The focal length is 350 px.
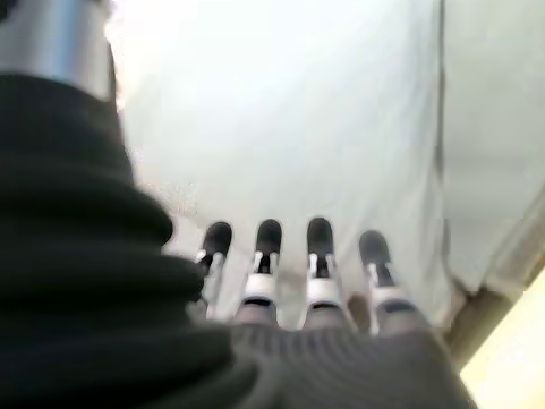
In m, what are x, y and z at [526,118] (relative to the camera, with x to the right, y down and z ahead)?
(0.340, -0.117, 0.475)

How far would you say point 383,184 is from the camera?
448mm

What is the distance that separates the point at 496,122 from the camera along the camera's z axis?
0.48m

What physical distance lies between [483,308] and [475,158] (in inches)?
8.22

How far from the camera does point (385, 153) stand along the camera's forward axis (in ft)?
1.50

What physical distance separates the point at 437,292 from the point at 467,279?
57mm

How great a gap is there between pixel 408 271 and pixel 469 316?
148mm

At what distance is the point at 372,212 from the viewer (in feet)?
1.47

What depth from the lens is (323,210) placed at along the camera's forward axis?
0.47m

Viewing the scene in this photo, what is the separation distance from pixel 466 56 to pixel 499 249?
273mm

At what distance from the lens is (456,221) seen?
1.551 feet

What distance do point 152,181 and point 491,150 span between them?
0.59 metres

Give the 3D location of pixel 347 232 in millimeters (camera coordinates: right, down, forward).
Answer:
(95, 34, 455)

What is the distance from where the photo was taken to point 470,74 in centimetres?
49.4

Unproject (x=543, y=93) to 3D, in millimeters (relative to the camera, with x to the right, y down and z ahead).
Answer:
(366, -151, 477)

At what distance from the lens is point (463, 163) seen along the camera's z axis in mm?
477

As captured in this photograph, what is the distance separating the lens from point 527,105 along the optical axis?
0.48 meters
